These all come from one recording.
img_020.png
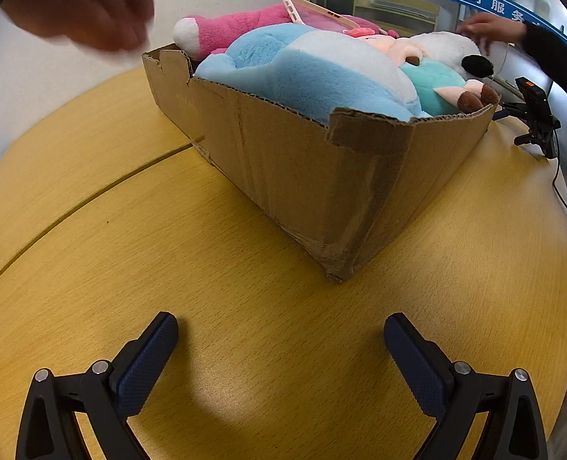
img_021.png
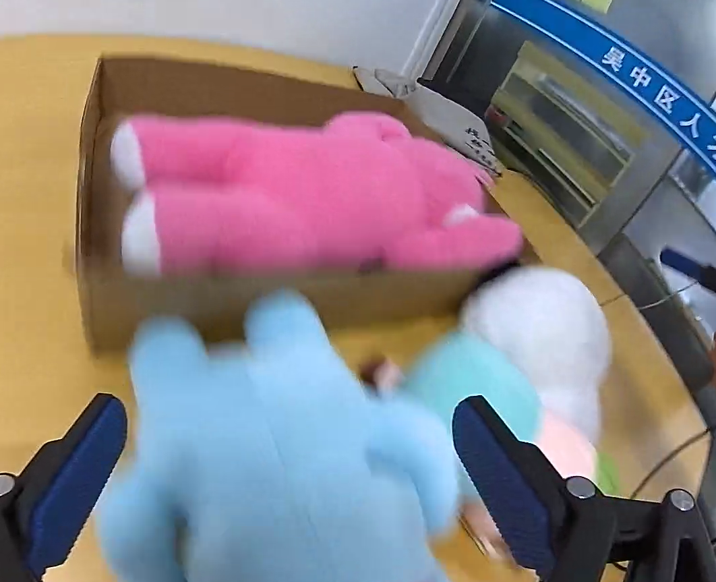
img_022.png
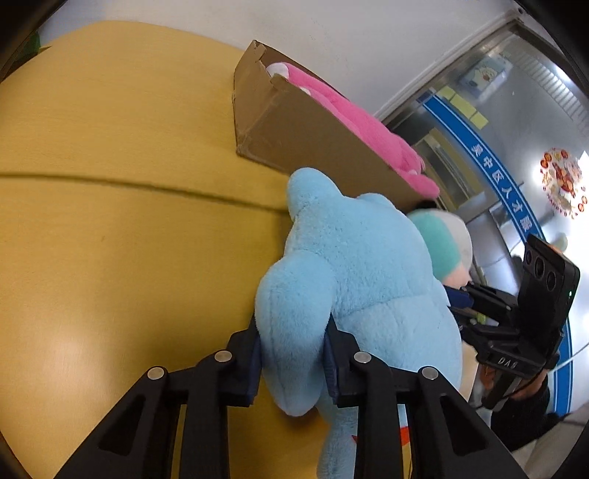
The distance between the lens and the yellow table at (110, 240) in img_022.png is 10.4 cm.
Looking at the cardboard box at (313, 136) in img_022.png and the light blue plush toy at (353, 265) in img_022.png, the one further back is the cardboard box.
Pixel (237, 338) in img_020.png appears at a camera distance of 10.5 cm.
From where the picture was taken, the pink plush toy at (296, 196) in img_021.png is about 29.4 cm away.
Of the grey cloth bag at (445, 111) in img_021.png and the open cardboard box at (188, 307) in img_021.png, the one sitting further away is the grey cloth bag.
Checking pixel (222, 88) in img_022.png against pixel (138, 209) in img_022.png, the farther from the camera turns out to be pixel (222, 88) in img_022.png.
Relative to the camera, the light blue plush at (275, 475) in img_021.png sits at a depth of 16.2 cm.
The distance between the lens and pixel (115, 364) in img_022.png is 7.8 cm.
